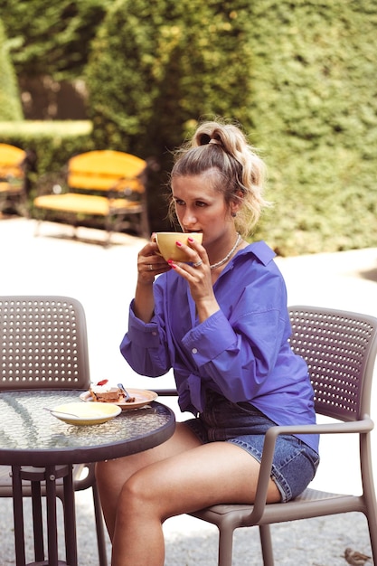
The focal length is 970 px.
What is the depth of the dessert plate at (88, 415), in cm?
250.0
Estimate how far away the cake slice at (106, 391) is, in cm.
265.0
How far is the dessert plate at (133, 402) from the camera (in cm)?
268.2
